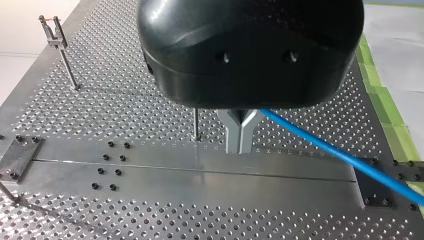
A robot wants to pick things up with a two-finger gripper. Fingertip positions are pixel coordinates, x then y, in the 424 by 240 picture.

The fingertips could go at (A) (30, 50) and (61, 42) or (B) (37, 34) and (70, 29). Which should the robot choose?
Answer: B

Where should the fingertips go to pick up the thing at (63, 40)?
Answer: [[40, 36], [69, 29]]

